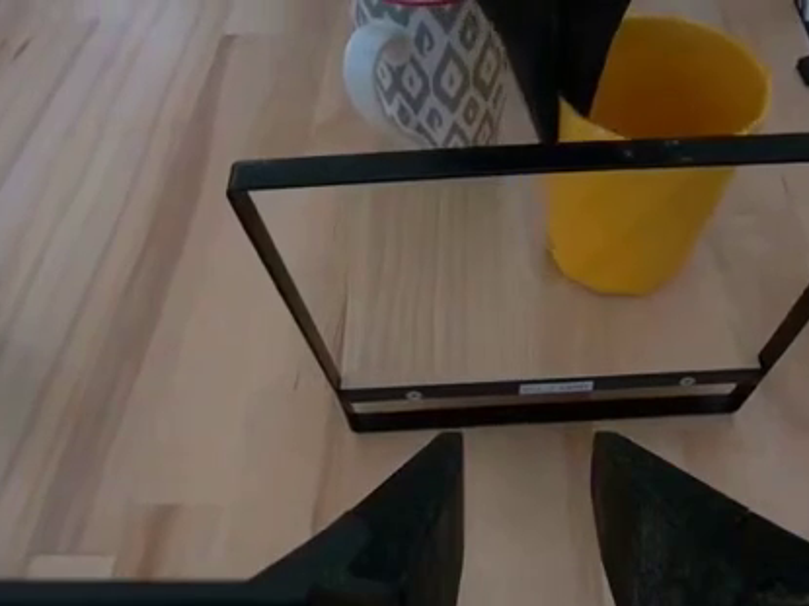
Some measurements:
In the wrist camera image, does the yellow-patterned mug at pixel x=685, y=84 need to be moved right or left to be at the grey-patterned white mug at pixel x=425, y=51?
left
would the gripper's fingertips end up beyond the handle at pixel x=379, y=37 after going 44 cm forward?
yes
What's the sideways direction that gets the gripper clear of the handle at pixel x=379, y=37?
right
